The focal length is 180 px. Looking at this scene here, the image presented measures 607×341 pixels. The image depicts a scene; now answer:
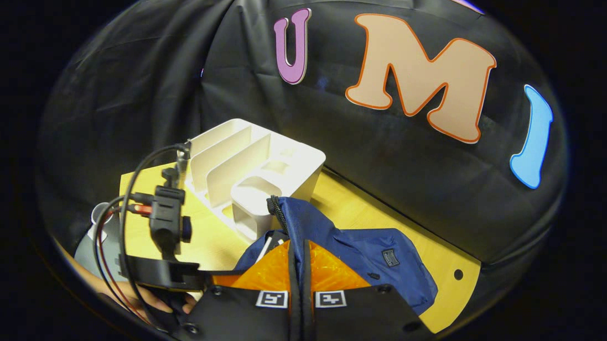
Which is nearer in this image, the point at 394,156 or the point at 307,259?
the point at 307,259

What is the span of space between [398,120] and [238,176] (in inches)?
17.43

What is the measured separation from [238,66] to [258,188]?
63.2 cm

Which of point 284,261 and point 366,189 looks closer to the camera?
point 284,261

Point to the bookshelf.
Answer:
(257, 161)

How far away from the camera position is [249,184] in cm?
33.3

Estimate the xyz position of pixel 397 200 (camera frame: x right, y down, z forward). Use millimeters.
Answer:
(308, 115, 521)

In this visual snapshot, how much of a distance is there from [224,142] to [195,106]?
583 mm

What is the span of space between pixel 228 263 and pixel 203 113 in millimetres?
846

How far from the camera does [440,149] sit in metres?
0.352

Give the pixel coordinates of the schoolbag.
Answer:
(372, 250)

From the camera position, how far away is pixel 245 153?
1.407 feet

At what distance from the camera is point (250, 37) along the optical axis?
0.486 metres

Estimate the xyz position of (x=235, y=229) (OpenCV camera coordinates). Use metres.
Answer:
(-0.156, 0.156, 0.373)

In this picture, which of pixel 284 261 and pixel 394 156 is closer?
pixel 284 261

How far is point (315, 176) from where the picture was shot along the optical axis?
1.317 ft

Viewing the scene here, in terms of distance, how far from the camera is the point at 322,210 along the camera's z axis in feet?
1.682

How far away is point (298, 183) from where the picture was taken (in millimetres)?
338

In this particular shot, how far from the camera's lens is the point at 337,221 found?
1.610 feet
